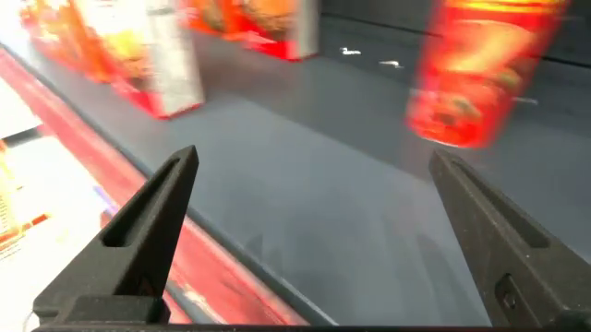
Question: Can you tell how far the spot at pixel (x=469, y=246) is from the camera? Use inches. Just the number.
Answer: 3.8

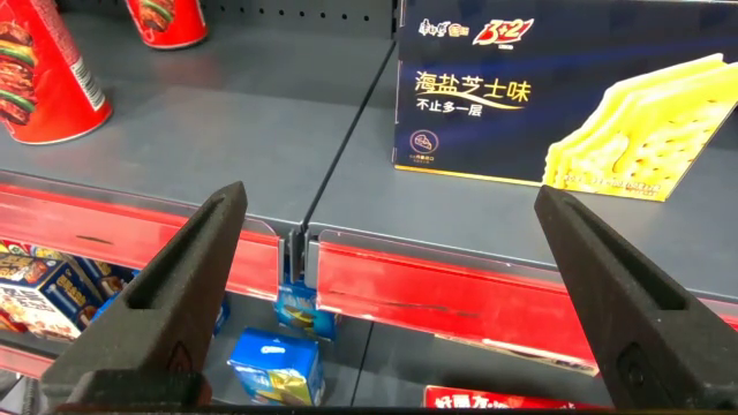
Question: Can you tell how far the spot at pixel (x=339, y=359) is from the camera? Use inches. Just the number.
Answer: 22.6

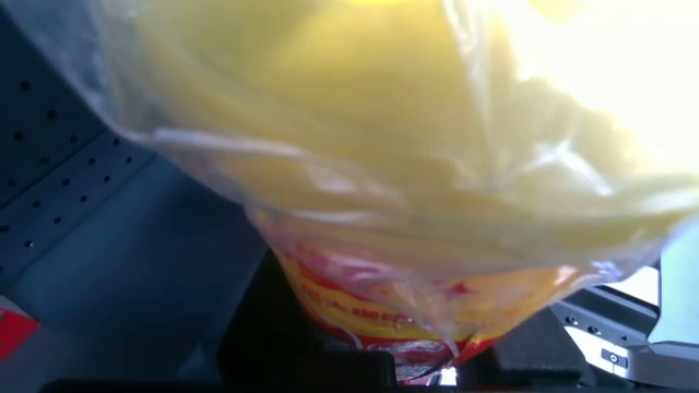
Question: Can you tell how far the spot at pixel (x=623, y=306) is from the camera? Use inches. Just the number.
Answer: 13.0

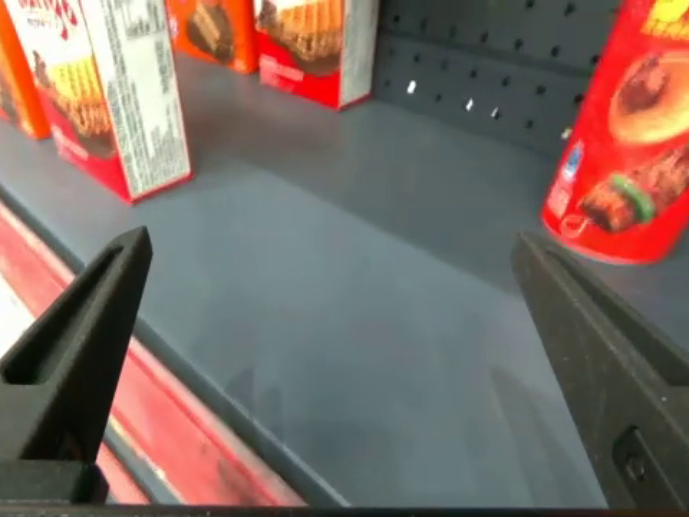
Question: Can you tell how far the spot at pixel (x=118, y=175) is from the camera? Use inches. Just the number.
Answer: 11.1

